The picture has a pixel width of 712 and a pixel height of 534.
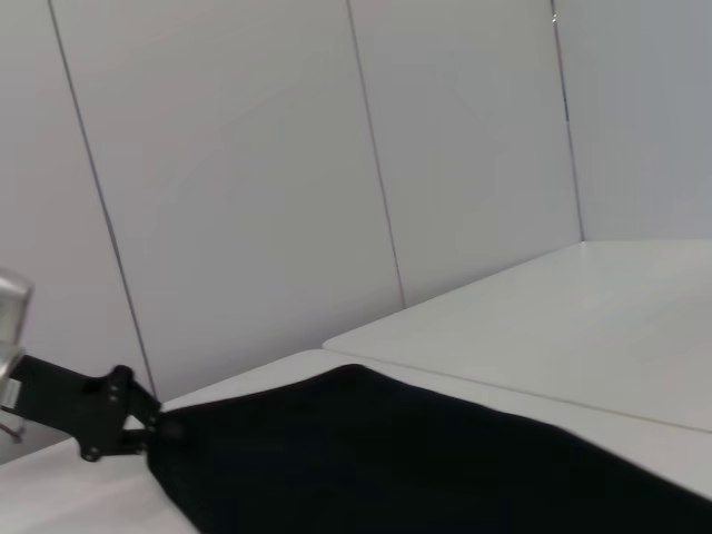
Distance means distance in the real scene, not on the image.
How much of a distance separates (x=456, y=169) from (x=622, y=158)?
0.284 m

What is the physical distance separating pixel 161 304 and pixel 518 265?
23.89 inches

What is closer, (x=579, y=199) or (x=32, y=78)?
(x=32, y=78)

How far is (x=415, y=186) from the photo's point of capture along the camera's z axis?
1.042 m

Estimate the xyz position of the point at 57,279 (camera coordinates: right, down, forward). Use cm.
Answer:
(-35.7, 1.3, 79.4)

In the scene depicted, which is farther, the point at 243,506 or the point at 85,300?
the point at 85,300

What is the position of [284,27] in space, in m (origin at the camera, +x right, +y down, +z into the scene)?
(-0.105, -0.325, 0.912)

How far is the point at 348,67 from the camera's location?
965mm

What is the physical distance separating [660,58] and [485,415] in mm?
720

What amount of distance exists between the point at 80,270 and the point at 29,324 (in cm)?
8.2

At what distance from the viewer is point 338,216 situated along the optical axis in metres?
0.977

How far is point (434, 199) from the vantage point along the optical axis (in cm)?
106.3

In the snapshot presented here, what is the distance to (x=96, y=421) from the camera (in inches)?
22.25

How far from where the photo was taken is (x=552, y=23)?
115.3cm

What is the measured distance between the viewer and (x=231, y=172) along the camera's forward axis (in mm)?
890

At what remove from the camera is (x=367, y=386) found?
2.293ft

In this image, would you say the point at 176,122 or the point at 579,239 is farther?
the point at 579,239

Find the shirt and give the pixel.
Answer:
(423, 468)
